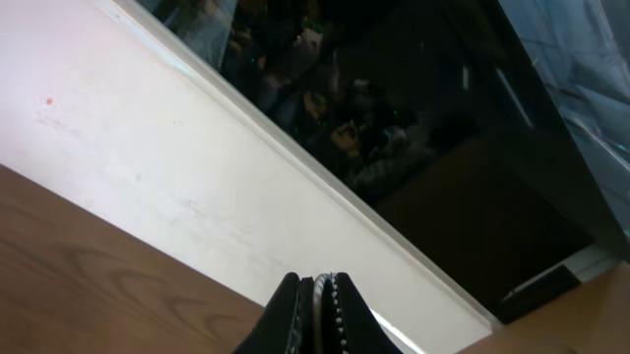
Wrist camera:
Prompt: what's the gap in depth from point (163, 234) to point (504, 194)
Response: Estimated 34.3 cm.

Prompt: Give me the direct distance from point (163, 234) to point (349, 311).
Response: 70.2 cm or so.

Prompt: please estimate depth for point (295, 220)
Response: About 69.2 cm from the camera.

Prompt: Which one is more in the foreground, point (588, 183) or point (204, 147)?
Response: It's point (204, 147).

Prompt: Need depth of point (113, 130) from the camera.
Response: I'd say 55.1 cm.

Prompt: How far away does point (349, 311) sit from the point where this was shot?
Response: Estimated at 6.9 cm.

